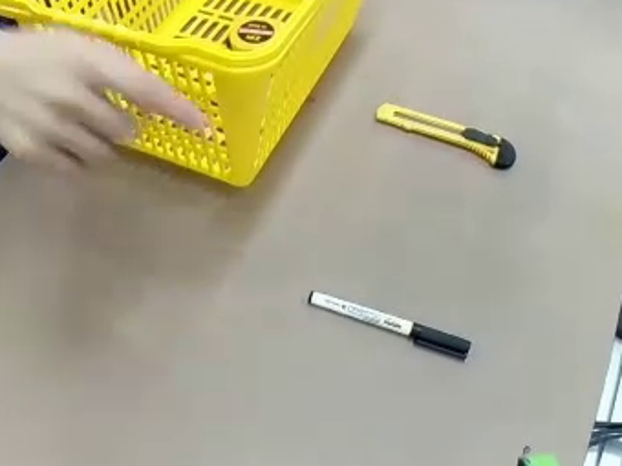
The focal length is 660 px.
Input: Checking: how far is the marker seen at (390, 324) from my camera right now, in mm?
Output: Roughly 530 millimeters from the viewpoint.
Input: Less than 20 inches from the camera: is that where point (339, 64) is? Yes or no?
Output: no
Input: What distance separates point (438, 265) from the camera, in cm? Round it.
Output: About 57 centimeters from the camera.
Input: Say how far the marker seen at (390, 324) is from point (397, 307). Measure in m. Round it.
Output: It's about 0.02 meters.
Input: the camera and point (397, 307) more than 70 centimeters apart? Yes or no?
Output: no
